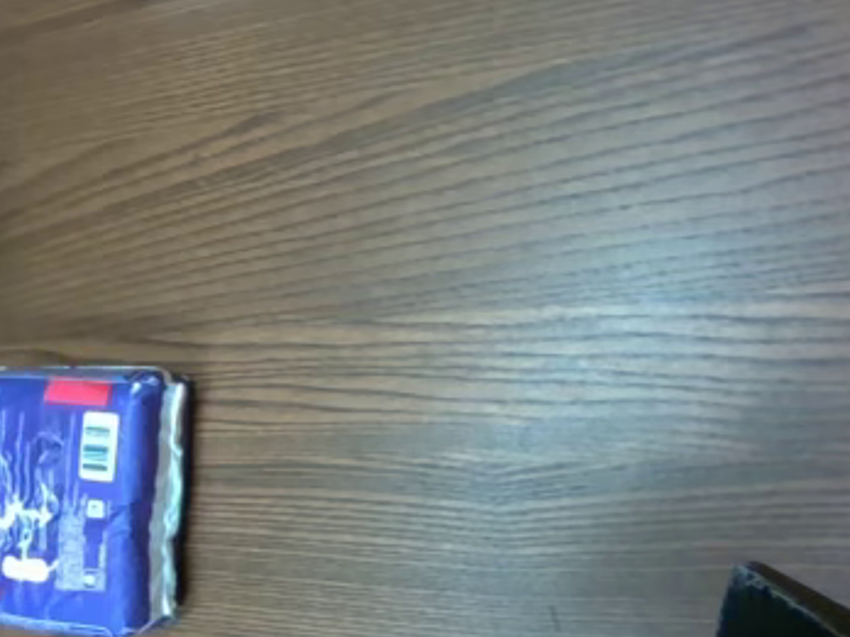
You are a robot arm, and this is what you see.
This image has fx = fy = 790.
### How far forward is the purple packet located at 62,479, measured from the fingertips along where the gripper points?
Approx. 25.4 cm

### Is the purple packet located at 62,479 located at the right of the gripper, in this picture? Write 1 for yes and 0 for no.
0

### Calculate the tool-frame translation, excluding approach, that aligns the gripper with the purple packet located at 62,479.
13.6 cm to the left, then 16.9 cm down

